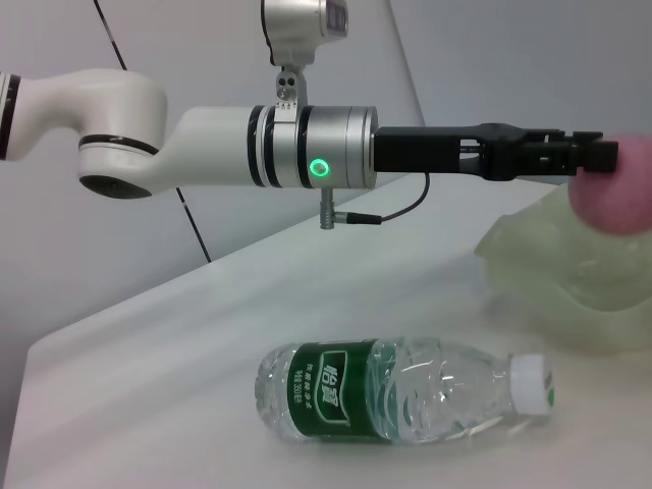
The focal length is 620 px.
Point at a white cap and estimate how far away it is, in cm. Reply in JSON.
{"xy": [531, 381], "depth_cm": 33.0}
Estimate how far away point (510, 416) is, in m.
0.37
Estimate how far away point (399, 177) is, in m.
0.92
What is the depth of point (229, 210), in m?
0.85
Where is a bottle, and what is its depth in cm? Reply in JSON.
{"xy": [429, 389], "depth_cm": 34.6}
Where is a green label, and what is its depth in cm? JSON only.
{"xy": [327, 401], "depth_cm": 36.4}
